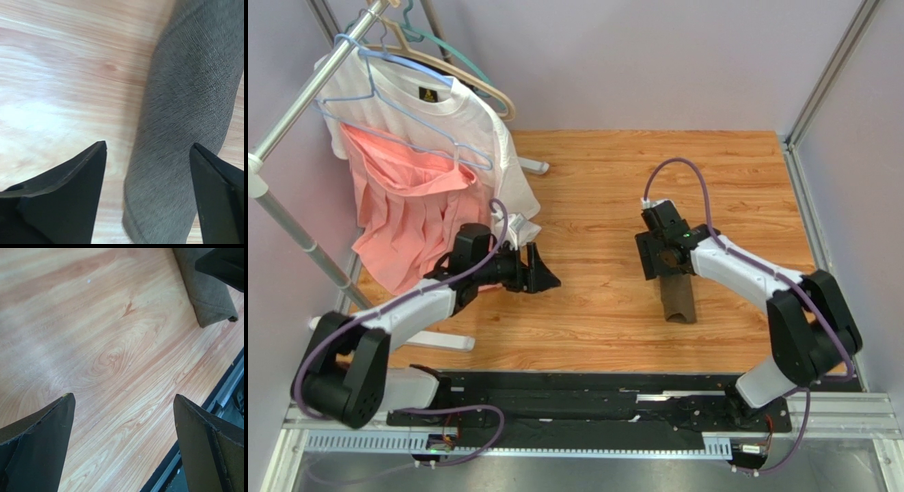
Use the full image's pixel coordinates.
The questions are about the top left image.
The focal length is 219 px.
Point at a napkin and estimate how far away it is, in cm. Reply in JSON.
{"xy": [191, 101], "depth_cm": 17.4}
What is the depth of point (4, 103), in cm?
17.5
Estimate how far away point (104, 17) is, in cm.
16.1
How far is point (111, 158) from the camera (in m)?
0.203
